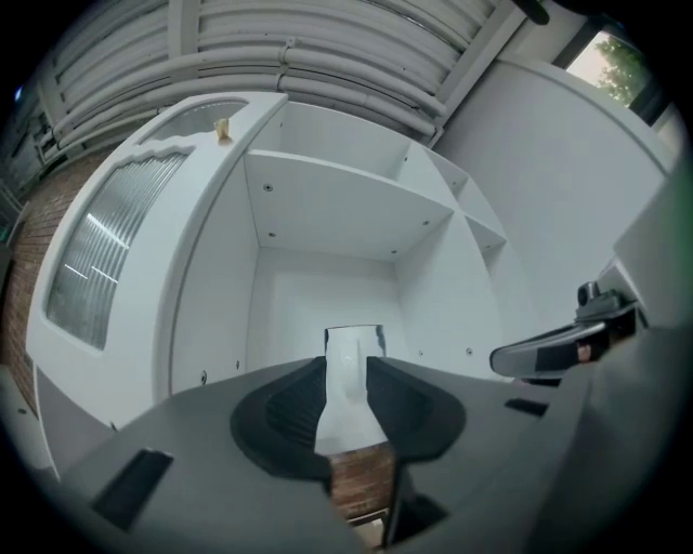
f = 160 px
Is the point at (348, 347) further back in the scene than the point at (365, 188)? (yes/no) no
Point to the cup. (354, 344)
The point at (363, 129) — depth (inches)? 15.0
